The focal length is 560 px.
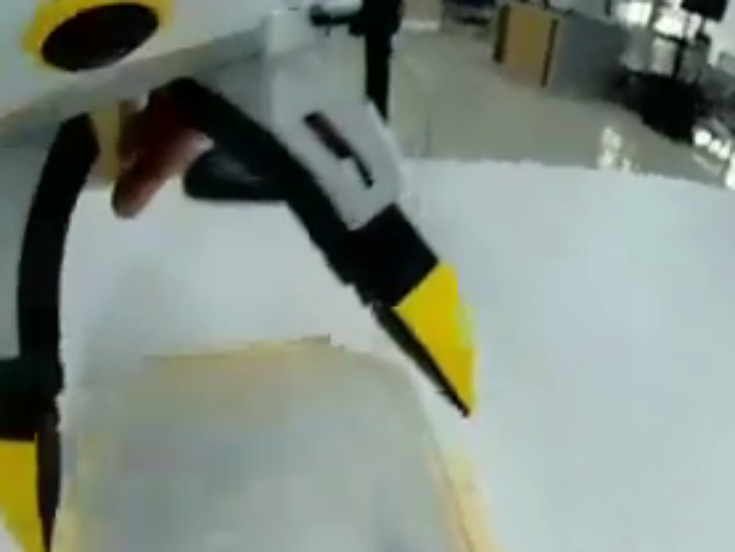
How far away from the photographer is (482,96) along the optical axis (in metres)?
3.88

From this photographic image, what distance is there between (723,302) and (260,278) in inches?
14.95

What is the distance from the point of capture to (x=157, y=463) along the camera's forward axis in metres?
0.23

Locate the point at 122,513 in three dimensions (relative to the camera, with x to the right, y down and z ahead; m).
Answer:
(-0.103, 0.098, 0.203)

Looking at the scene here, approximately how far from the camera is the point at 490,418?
27.4 centimetres

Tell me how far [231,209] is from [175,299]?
13.2 centimetres

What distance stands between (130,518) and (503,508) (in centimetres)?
16.3

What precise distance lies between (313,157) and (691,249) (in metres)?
0.48

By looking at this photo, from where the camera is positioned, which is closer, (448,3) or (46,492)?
(46,492)

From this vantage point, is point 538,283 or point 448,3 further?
point 448,3

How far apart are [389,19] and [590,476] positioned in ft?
2.02

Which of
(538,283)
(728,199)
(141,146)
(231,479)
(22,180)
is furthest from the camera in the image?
(728,199)

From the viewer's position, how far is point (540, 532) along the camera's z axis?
8.55 inches

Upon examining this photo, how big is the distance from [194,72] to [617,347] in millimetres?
304

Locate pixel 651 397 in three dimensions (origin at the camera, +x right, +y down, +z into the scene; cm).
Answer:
(17.3, 6.3, 30.1)

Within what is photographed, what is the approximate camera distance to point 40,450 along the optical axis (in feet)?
0.43

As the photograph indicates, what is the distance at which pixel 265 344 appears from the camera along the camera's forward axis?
30.6cm

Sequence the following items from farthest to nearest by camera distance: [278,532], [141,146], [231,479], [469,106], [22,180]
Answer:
[469,106]
[231,479]
[278,532]
[141,146]
[22,180]

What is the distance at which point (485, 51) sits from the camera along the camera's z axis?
533.1 cm

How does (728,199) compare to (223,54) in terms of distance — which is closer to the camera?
(223,54)

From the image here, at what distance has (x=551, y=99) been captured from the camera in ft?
13.64

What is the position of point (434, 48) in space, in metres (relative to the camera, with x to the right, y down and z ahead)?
(0.691, -2.242, 5.136)

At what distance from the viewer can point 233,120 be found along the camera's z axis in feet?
0.48
